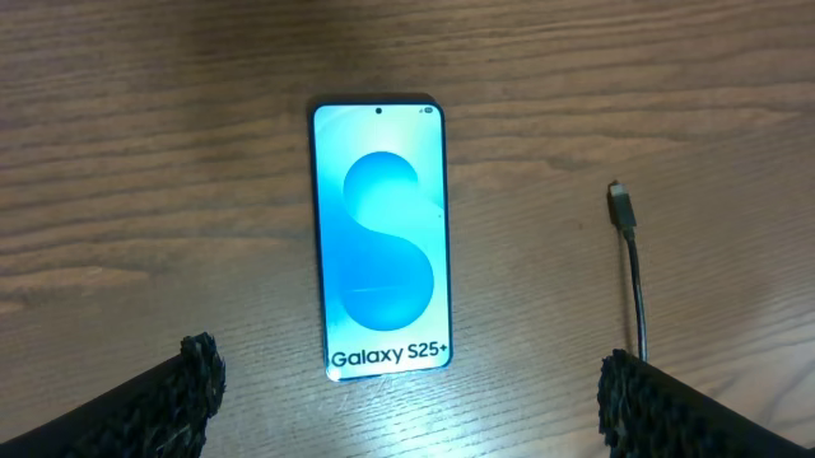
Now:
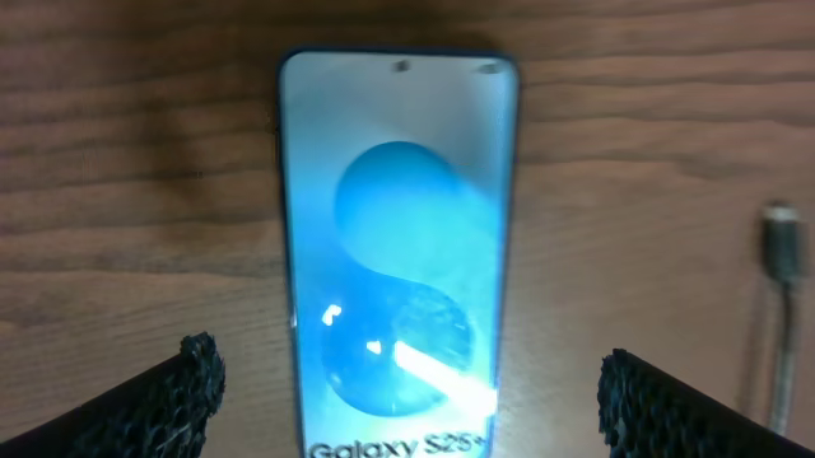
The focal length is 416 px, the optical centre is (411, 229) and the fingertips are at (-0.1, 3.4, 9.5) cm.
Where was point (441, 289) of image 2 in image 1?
[411, 241]
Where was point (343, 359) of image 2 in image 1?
[354, 292]
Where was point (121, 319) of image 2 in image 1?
[214, 269]
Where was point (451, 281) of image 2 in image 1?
[417, 236]
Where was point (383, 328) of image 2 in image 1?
[378, 269]
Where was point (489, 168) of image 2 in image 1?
[434, 166]
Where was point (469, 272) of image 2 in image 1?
[427, 230]
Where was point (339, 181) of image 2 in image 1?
[347, 175]
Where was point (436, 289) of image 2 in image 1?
[408, 241]
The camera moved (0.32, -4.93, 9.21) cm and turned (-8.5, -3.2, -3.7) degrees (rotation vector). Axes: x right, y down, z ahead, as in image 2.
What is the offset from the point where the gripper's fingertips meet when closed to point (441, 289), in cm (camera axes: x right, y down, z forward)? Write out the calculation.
Same point in image 1: (411, 241)
Lens distortion: small
Corrected for the turn = (411, 241) rotated by (8.5, 3.2, 3.7) degrees = (436, 180)
Shift in y = 180 - 289 = -109 px
Pixels from centre = 180 - 229 = -49 px
Depth = (focal length × move down - pixels from centre × move ahead) / shift = (416 × (-4.93) - (-49) × 9.21) / (-109) = (-2050.88 - (-451.29)) / (-109) = -1599.59 / (-109) = 14.7 cm
Right of the camera = (x - centre x) × depth / focal length = (441 - 411) × 14.7 / 416 = 1.1 cm
Down from the camera = (y - centre y) × depth / focal length = (289 - 229) × 14.7 / 416 = 2.1 cm
Offset = (right, down, depth) - fingertips = (1.1, 2.1, 14.7) - (-0.1, 3.4, 9.5) = (1.2, -1.3, 5.2) cm
If I closed now, would that point be between the fingertips? no
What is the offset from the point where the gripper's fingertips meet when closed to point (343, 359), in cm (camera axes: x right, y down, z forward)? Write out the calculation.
Same point in image 1: (354, 292)
Lens distortion: small
Corrected for the turn = (354, 292) rotated by (8.5, 3.2, 3.7) degrees = (376, 227)
Shift in y = 227 - 359 = -132 px
Pixels from centre = 227 - 229 = -2 px
Depth = (focal length × move down - pixels from centre × move ahead) / shift = (416 × (-4.93) - (-2) × 9.21) / (-132) = (-2050.88 - (-18.42)) / (-132) = -2032.46 / (-132) = 15.4 cm
Right of the camera = (x - centre x) × depth / focal length = (343 - 411) × 15.4 / 416 = -2.5 cm
Down from the camera = (y - centre y) × depth / focal length = (359 - 229) × 15.4 / 416 = 4.8 cm
Offset = (right, down, depth) - fingertips = (-2.5, 4.8, 15.4) - (-0.1, 3.4, 9.5) = (-2.4, 1.4, 5.9) cm
If I closed now, would that point be between the fingertips? no
